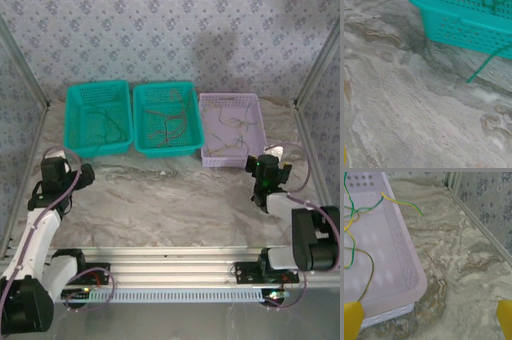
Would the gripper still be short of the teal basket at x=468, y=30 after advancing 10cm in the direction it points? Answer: yes
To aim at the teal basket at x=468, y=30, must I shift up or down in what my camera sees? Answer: up
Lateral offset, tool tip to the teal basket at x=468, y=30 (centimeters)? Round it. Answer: 4cm right
